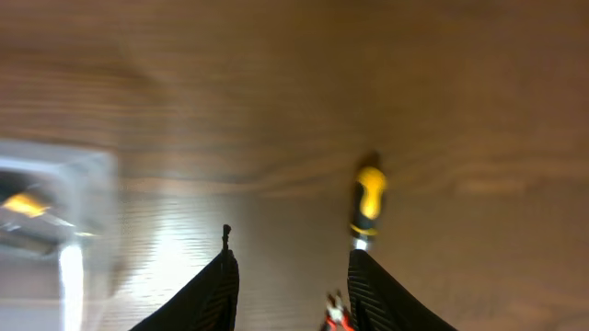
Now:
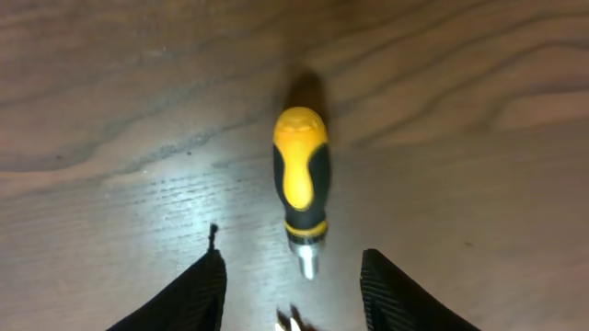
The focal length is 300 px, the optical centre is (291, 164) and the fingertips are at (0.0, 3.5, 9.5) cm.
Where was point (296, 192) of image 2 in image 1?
[369, 208]
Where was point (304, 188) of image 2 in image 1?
[373, 205]
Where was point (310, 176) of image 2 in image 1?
[378, 200]
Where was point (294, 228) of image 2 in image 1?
[359, 229]
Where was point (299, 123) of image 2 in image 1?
[373, 173]
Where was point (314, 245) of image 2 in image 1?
[368, 241]
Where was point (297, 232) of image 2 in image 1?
[361, 231]
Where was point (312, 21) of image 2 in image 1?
[380, 131]
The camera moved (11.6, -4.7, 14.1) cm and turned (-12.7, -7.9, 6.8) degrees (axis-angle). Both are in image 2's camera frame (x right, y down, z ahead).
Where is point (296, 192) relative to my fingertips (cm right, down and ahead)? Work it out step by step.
Match in image 1: (369, 208)
Lens distortion: small
Corrected for the turn = (369, 208) rotated by (12.7, 7.9, -6.8) degrees = (416, 129)
Shift in x = 416 - 296 = 120 px
Pixels from centre = 416 - 291 = 125 px
Depth = (focal length * move right - pixels from centre * move ahead) / shift = (300 * 11.6 - 125 * 14.1) / 120 = (3480 - 1762.5) / 120 = 1717.5 / 120 = 14.3 cm
Right of the camera = (x - centre x) * depth / focal length = (296 - 291) * 14.3 / 300 = 0.2 cm
Down from the camera = (y - centre y) * depth / focal length = (192 - 164) * 14.3 / 300 = 1.3 cm
From the fingertips = (right, down, depth) - fingertips = (0.2, 1.3, 14.3) - (0.0, 3.5, 9.5) = (0.2, -2.2, 4.8) cm
If I closed now, would that point be between the fingertips? no
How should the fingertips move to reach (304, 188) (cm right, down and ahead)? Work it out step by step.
Match in image 1: (373, 205)
Lens distortion: small
Corrected for the turn = (373, 205) rotated by (12.7, 7.9, -6.8) degrees = (420, 126)
Shift in x = 420 - 304 = 116 px
Pixels from centre = 420 - 291 = 129 px
Depth = (focal length * move right - pixels from centre * move ahead) / shift = (300 * 11.6 - 129 * 14.1) / 116 = (3480 - 1818.9) / 116 = 1661.1 / 116 = 14.3 cm
Right of the camera = (x - centre x) * depth / focal length = (304 - 291) * 14.3 / 300 = 0.6 cm
Down from the camera = (y - centre y) * depth / focal length = (188 - 164) * 14.3 / 300 = 1.1 cm
From the fingertips = (right, down, depth) - fingertips = (0.6, 1.1, 14.3) - (0.0, 3.5, 9.5) = (0.6, -2.4, 4.8) cm
If I closed now, would that point be between the fingertips? no
